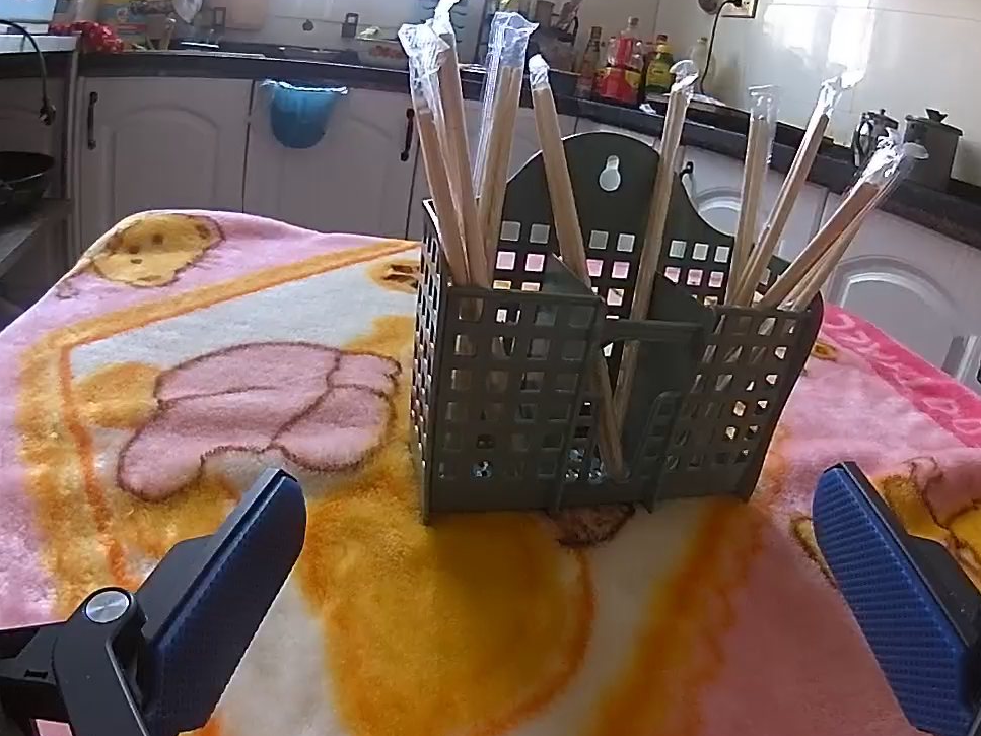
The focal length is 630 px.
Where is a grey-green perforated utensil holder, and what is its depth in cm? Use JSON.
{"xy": [502, 388], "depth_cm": 24.3}
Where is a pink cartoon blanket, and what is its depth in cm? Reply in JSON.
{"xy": [638, 731], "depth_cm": 16.8}
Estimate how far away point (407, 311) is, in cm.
46.6
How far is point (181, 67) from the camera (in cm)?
111.8
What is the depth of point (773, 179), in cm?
102.9
